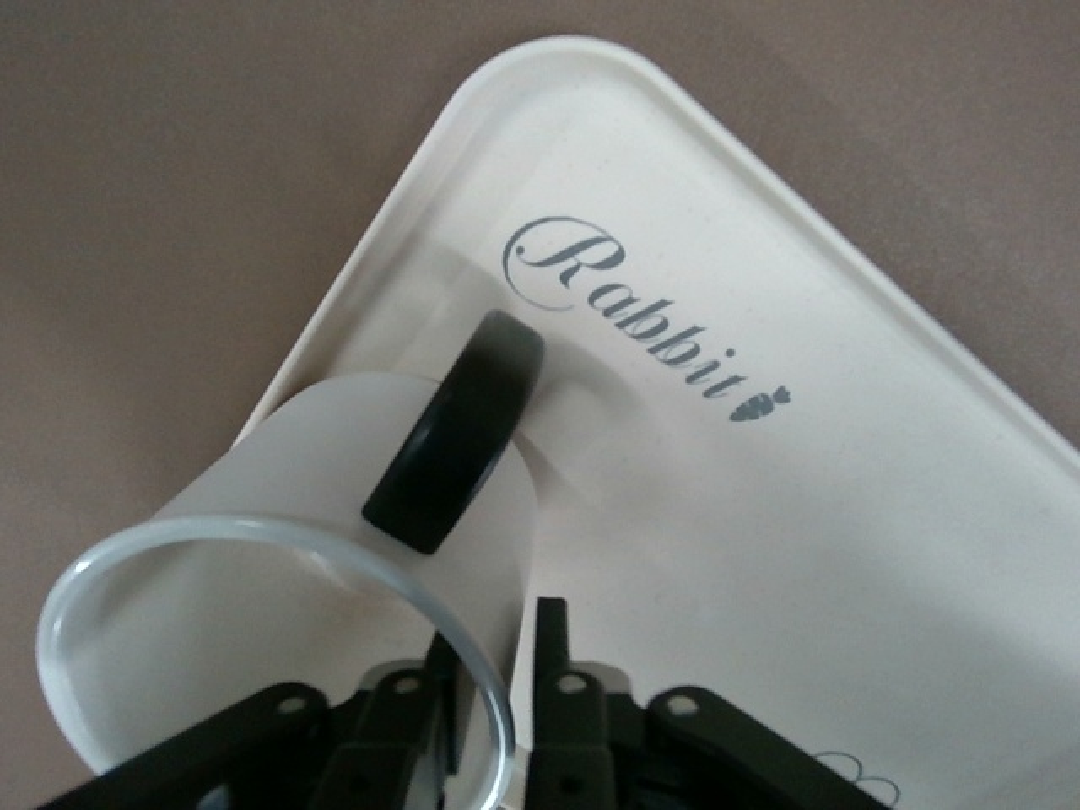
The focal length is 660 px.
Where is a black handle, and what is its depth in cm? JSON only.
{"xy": [444, 463], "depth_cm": 11.5}
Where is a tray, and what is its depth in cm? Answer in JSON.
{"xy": [807, 518], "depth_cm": 19.6}
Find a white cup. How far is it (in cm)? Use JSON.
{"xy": [260, 583], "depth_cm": 18.9}
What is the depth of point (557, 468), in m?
0.197
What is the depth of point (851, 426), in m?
0.183
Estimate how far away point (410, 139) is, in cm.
16.6
